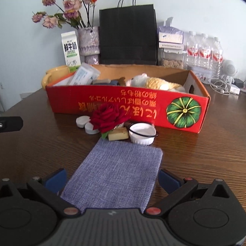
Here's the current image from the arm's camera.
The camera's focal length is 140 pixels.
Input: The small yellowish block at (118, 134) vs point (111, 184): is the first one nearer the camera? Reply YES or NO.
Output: NO
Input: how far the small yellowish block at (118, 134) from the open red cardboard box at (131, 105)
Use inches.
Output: They're about 2.4 inches apart.
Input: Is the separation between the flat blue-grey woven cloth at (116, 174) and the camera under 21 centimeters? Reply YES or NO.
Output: YES
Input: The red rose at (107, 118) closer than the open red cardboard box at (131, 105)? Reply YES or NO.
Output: YES
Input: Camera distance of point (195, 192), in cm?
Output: 7.6 centimeters.
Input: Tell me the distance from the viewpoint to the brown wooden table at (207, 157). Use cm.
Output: About 18.2 centimeters.
